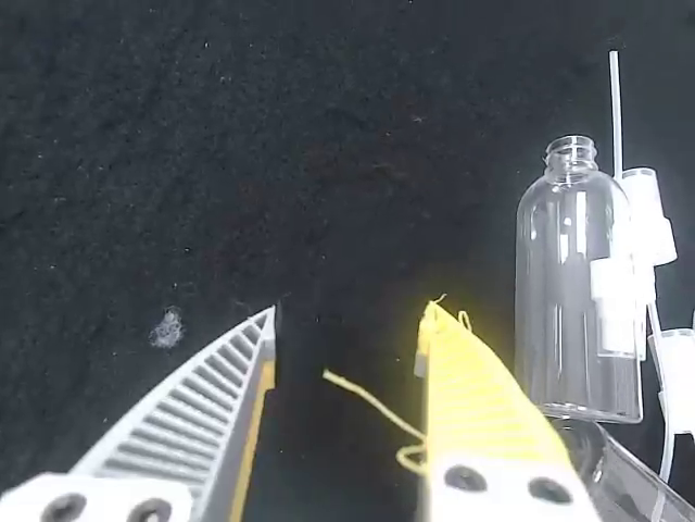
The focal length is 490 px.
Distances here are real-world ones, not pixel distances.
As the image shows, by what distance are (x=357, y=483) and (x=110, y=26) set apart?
0.193 meters

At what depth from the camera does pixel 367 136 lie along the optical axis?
0.686 feet

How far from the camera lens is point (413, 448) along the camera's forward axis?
17.9 cm

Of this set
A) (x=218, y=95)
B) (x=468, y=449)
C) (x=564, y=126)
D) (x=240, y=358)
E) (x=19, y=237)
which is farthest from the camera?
(x=564, y=126)

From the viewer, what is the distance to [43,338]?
15.7 cm

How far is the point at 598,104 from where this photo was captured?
0.250m

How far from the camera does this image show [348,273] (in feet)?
0.623

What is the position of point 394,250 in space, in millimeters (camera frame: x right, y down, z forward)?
(24, -1, 198)

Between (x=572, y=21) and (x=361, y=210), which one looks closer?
(x=361, y=210)

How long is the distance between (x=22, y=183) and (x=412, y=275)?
0.471 ft

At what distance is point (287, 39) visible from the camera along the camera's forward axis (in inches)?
8.35

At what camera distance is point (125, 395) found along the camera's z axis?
0.522 feet

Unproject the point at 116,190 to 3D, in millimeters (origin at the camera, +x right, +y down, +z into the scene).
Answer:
(-77, -22, 176)

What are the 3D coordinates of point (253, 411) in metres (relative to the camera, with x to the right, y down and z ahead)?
(-0.017, 0.033, 0.104)

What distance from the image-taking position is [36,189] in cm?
16.9

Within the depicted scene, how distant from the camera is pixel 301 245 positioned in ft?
0.618

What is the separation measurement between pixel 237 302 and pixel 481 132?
0.134 metres

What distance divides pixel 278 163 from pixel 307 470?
11.3cm

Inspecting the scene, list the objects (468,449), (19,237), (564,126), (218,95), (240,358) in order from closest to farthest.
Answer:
(468,449) → (240,358) → (19,237) → (218,95) → (564,126)

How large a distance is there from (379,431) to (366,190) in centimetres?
9.3

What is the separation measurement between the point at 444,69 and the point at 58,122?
164 mm

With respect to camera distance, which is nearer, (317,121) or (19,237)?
(19,237)

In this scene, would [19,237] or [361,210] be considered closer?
[19,237]
